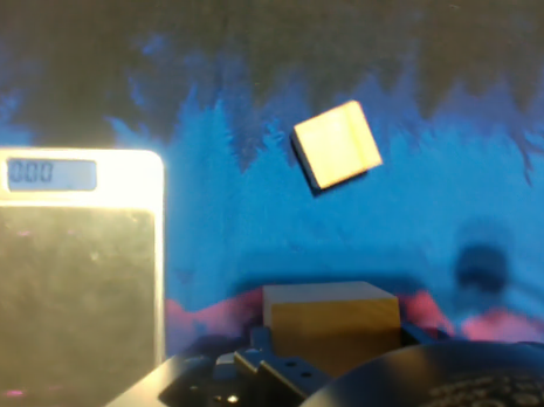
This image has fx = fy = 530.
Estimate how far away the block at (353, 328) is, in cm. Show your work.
Real size ≈ 4.3 cm
Opposite edges: (272, 332), (398, 326)
Apparent size = √((398 - 272)² + (332 - 326)²) = 126 px
Depth = focal length × real size / apparent size = 530 × 4.3 / 126 = 18.1 cm
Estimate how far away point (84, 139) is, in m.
0.262
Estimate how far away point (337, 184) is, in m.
0.263
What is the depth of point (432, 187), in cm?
26.3
